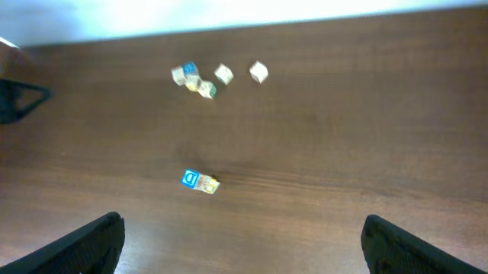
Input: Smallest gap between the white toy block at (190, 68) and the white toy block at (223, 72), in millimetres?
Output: 50 mm.
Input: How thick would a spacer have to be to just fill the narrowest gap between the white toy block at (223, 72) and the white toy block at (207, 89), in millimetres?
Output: 21 mm.
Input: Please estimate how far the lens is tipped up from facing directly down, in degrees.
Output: 22°.
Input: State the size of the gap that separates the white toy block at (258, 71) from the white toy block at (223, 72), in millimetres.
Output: 47 mm.
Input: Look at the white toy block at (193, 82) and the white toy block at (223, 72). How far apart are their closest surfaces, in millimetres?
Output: 37 mm.
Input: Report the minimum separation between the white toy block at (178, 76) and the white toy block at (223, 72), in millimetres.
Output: 81 mm.
